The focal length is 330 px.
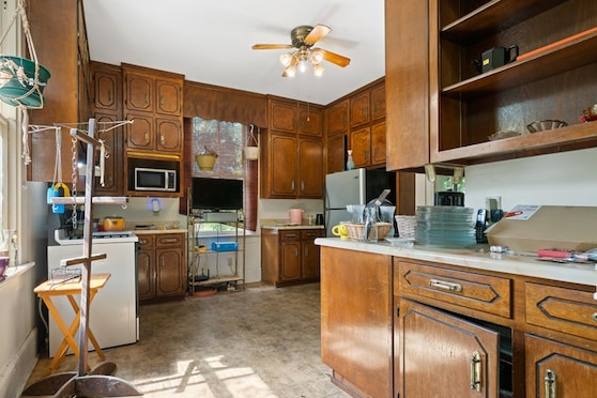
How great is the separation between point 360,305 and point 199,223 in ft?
11.2

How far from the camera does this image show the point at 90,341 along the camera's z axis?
258cm

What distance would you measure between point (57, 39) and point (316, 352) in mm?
3089

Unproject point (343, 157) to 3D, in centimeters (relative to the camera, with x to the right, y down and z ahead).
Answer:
(73, -66, 535)

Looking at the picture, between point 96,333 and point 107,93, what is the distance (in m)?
2.90

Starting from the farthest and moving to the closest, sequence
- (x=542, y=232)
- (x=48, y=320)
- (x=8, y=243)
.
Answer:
(x=48, y=320) → (x=8, y=243) → (x=542, y=232)

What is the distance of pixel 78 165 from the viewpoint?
2585 mm

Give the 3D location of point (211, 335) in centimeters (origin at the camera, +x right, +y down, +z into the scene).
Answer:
(-81, 127, 297)

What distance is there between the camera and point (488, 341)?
1.20 metres

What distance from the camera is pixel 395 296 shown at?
64.7 inches

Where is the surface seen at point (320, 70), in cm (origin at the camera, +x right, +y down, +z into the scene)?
(22, -133, 346)

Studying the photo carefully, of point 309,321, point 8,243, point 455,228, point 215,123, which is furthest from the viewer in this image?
point 215,123

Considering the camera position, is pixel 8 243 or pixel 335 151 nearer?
pixel 8 243

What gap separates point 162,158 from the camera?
169 inches

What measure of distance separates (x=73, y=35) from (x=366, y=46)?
9.02 ft

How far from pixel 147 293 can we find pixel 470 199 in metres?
3.69

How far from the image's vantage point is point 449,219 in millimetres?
1675

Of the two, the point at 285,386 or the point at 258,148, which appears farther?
the point at 258,148

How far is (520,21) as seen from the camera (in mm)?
1813

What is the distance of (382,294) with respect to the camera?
5.60 feet

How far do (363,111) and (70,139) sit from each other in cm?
380

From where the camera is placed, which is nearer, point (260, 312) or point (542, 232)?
point (542, 232)

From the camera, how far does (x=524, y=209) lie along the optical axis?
1.65m
